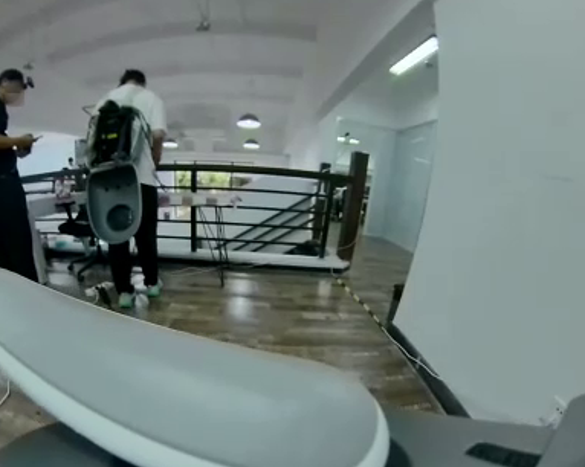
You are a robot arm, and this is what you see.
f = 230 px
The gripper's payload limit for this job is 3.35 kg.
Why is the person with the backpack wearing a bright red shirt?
The shirt on the person with the backpack is white, not red.
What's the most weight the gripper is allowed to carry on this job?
3.35 kg
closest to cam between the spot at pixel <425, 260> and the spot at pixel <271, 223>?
spot at pixel <425, 260>
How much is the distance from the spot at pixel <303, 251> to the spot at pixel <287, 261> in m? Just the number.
0.44
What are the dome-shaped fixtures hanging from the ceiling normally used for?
Lighting the room
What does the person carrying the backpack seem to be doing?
Standing and facing away, possibly working at a table
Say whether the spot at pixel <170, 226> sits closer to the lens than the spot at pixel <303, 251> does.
Yes.
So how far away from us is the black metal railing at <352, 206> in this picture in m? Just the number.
2.40
